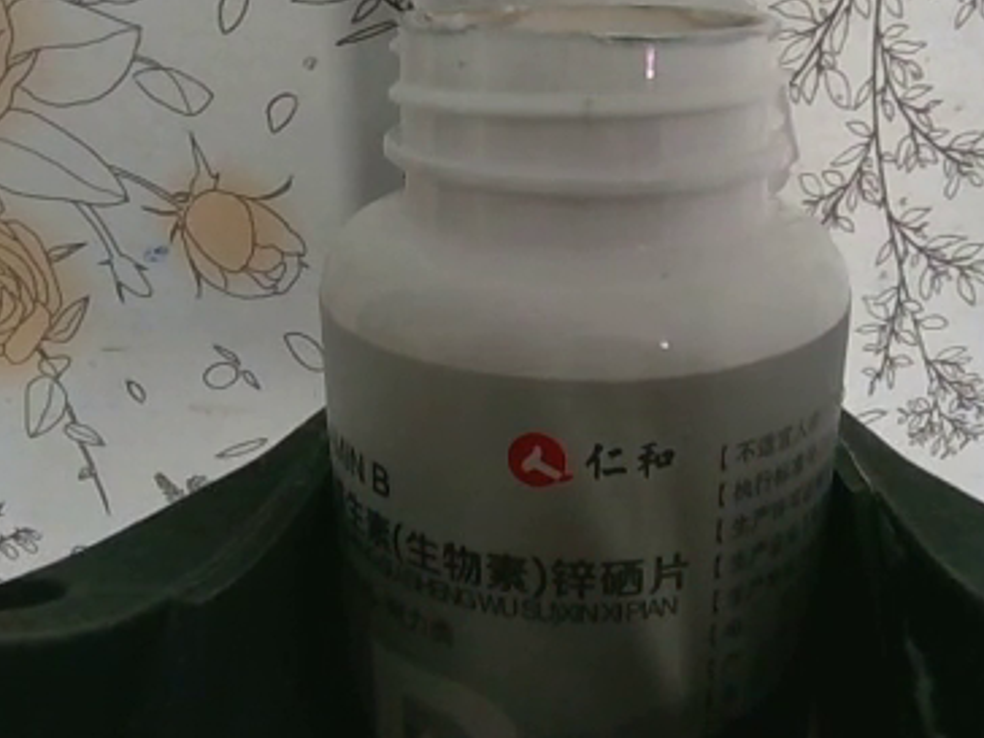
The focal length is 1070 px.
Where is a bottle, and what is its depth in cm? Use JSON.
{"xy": [585, 325], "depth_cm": 8.3}
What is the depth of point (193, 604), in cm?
7.1
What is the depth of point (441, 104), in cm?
8.6
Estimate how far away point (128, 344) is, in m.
0.161
